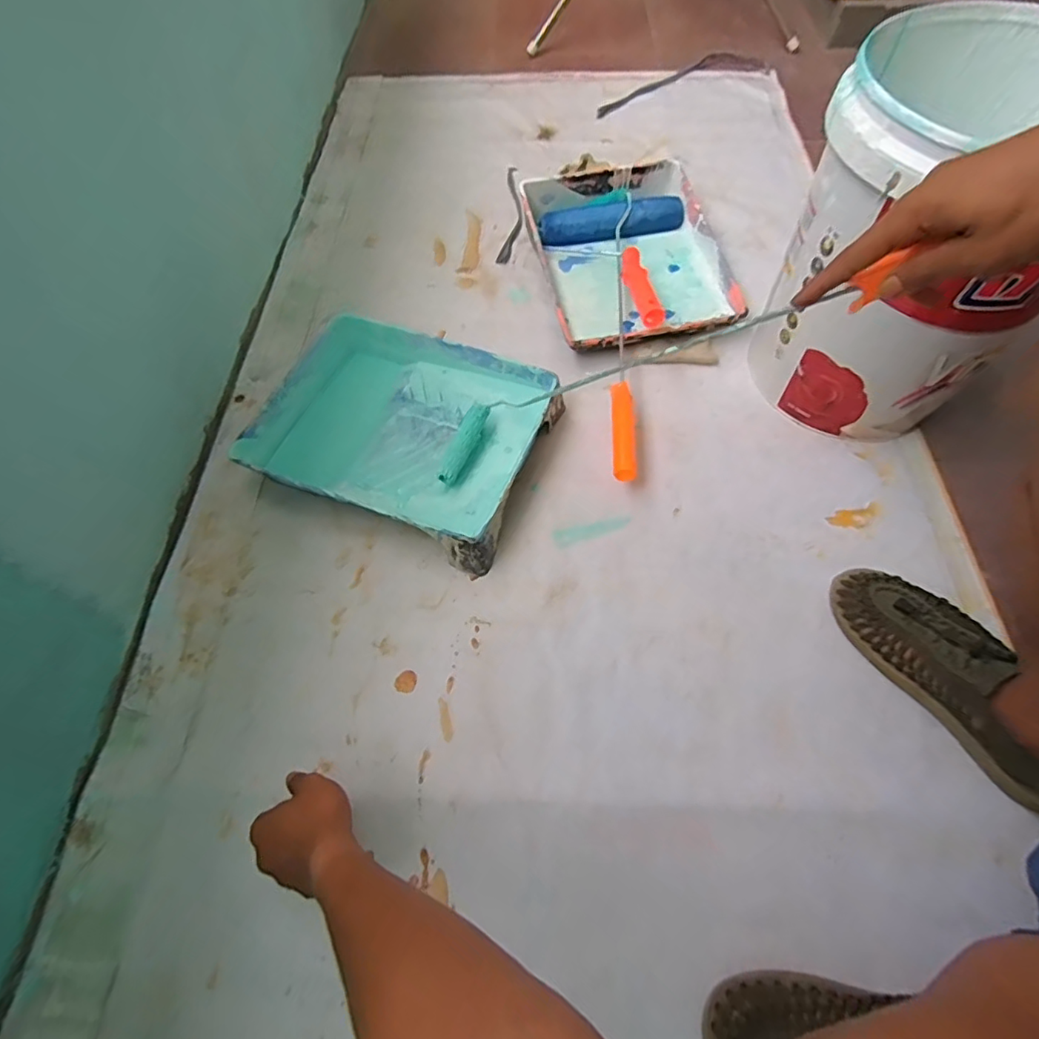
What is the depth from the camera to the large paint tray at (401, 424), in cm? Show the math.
Edges: (238, 437), (494, 559)
Actual size across the view ≈ 37.6 cm
Apparent size = √((494 - 238)² + (559 - 437)²) = 284 px
Focal length ≈ 560 px
Distance from the camera = focal length × actual size / apparent size = 560 × 37.6 / 284 = 74.1 cm
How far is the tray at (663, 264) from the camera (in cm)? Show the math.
Edges: (603, 168), (659, 336)
Actual size across the view ≈ 28.4 cm
Apparent size = √((659 - 603)² + (336 - 168)²) = 177 px
Distance from the camera = focal length × actual size / apparent size = 560 × 28.4 / 177 = 89.9 cm
